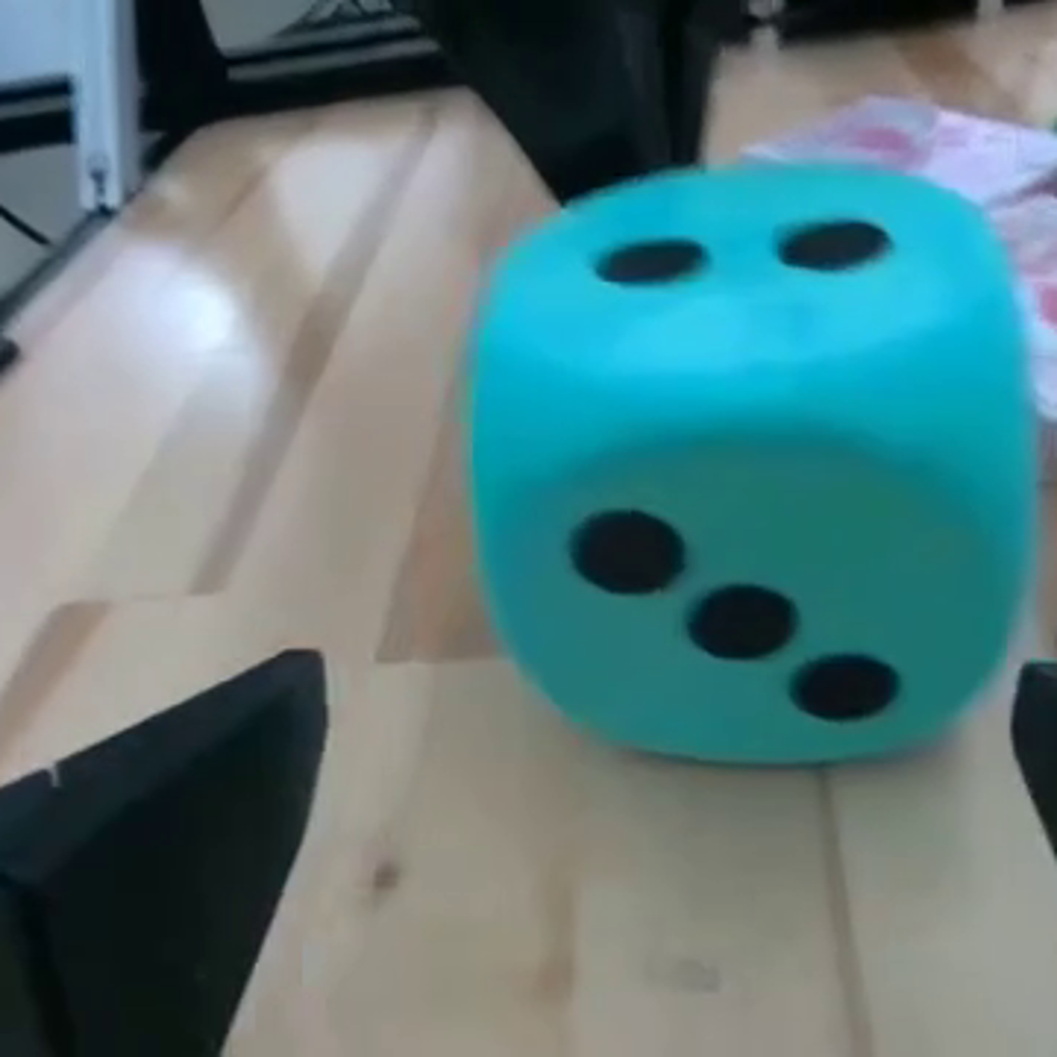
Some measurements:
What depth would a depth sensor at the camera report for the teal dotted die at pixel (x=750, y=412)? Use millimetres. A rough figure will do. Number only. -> 115
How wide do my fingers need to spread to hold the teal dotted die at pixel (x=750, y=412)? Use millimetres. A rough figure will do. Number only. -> 73
